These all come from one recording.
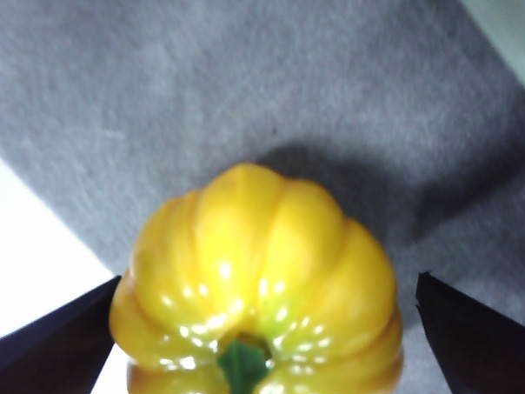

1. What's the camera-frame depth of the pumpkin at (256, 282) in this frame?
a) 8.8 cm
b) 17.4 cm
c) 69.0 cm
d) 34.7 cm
a
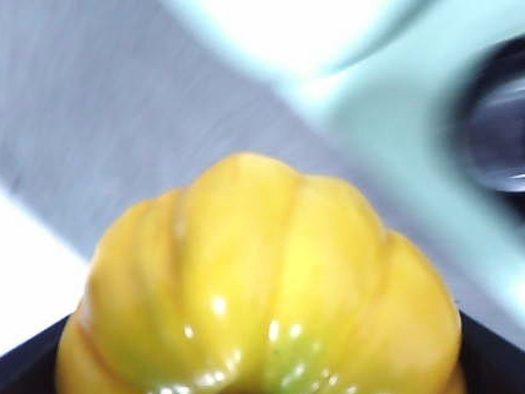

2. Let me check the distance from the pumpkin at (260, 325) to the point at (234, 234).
1.5 cm.
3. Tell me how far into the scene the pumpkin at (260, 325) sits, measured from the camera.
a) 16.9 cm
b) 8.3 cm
b
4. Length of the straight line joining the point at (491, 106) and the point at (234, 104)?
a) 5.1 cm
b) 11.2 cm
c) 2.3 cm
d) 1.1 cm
b
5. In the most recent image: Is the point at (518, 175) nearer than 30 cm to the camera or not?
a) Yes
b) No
a
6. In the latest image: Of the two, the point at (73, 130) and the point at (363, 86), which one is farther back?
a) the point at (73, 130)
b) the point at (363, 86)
a
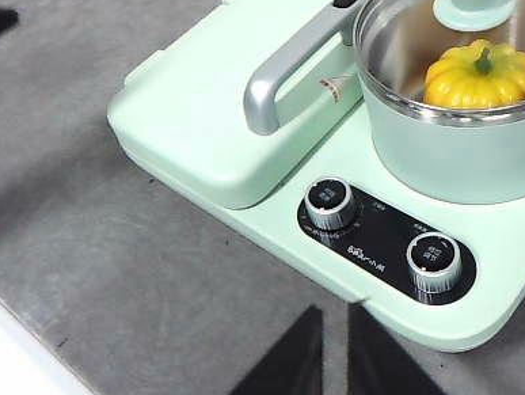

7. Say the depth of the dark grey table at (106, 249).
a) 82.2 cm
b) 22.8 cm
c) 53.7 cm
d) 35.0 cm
c
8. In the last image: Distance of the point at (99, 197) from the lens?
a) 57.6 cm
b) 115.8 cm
a
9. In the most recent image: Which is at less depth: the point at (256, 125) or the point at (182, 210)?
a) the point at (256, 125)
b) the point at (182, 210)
a
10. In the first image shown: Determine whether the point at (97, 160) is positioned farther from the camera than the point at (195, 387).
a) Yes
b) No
a
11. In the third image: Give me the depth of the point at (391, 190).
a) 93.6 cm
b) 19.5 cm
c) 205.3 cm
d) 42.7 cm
d
